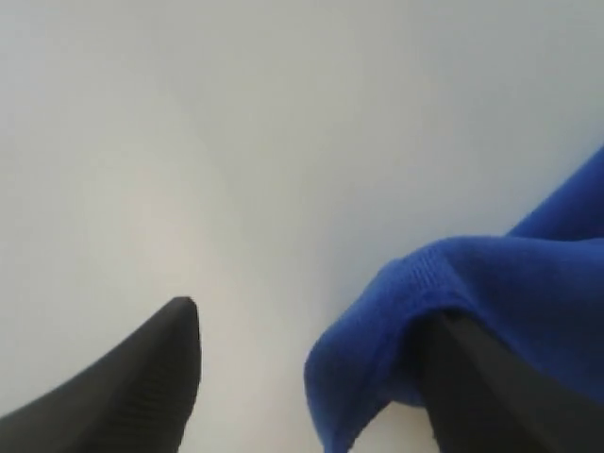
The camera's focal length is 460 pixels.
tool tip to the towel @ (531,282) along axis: 1.3 centimeters
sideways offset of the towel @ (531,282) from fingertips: right by 6.3 centimeters
